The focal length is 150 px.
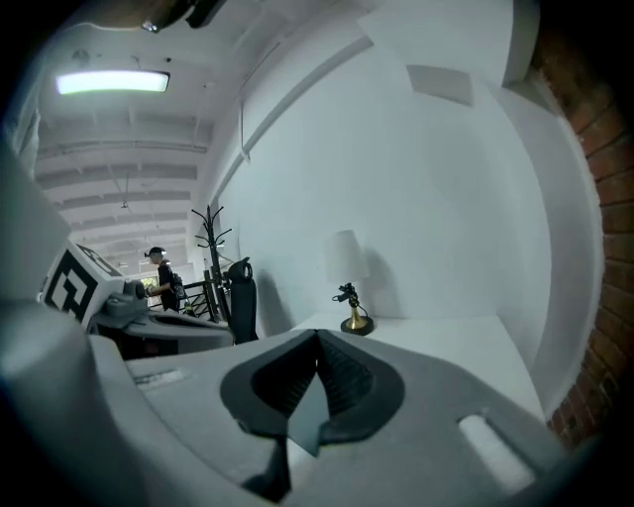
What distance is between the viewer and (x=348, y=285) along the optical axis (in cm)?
55.4

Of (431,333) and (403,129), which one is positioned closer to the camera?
(431,333)

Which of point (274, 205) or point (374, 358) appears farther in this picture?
point (274, 205)

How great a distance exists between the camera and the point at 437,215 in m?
0.427

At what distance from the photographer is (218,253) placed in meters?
1.297

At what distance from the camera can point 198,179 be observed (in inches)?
111.62

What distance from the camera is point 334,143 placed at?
2.116 feet

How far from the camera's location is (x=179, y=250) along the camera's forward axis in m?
3.610

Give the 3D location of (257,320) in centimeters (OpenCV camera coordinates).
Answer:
(-64.6, 70.6, 143.0)

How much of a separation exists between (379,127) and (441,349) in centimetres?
82.7

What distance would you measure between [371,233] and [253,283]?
759mm

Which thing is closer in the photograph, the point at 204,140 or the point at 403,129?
the point at 403,129

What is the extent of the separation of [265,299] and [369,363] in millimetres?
1316

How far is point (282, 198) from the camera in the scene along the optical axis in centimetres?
93.7

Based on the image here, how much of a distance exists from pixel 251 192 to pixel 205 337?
1.363 meters

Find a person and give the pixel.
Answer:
(163, 277)

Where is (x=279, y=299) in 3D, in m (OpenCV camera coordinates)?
(-0.293, 0.351, 1.085)

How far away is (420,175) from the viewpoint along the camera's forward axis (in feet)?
1.447

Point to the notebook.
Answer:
(311, 410)
